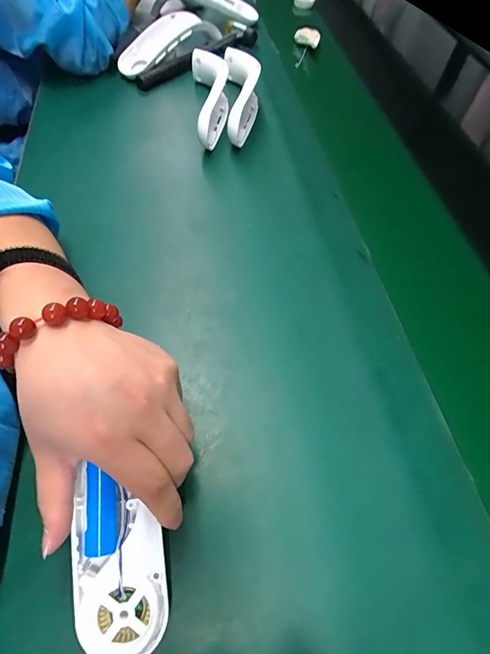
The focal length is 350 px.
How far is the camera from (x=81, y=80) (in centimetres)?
52.9

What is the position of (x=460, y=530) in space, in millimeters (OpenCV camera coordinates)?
(152, 144, 243)

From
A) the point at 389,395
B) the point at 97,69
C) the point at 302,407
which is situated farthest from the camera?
the point at 97,69

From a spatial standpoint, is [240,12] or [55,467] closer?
[55,467]

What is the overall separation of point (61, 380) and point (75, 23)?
532 mm

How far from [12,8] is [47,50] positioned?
0.052 metres

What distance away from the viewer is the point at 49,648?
20.4cm

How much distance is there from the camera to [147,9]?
692mm

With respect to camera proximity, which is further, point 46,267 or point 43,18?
point 43,18

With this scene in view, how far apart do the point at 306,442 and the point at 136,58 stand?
0.607 m

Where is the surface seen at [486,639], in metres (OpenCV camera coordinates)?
(0.149, 0.193, 0.213)

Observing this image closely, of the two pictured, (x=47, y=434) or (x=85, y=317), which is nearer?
(x=47, y=434)

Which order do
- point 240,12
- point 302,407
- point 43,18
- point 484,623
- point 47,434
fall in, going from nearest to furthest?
point 47,434, point 484,623, point 302,407, point 43,18, point 240,12

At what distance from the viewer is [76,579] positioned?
0.651ft

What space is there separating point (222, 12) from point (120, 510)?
29.80 inches

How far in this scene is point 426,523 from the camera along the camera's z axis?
24.9cm

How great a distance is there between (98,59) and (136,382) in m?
0.544

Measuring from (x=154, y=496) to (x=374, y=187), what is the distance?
2.619 ft

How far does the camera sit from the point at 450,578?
0.231m

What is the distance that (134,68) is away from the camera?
1.760 ft

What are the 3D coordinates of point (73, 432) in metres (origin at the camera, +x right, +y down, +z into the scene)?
(-0.092, 0.057, 0.186)

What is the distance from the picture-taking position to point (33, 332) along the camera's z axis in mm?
207

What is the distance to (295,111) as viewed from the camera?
1.708 ft
